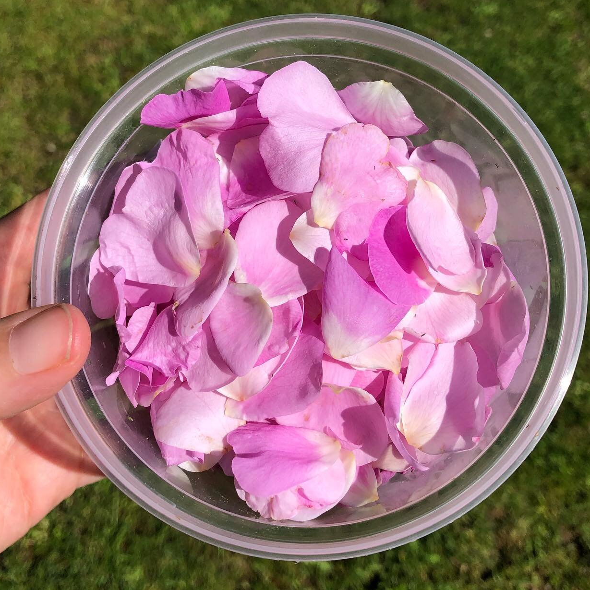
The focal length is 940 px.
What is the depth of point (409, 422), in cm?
19.9
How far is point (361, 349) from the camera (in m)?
0.190
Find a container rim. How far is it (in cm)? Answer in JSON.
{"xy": [570, 292], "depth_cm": 21.7}
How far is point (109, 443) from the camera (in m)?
0.215
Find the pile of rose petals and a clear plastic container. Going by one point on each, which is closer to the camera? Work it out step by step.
Pile of rose petals: pixel (304, 289), depth ≈ 19.7 cm
Clear plastic container: pixel (517, 231), depth ≈ 22.3 cm
Comparison: 19.7 < 22.3
Closer to the camera: pile of rose petals
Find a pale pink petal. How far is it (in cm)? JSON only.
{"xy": [297, 123], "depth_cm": 19.7}
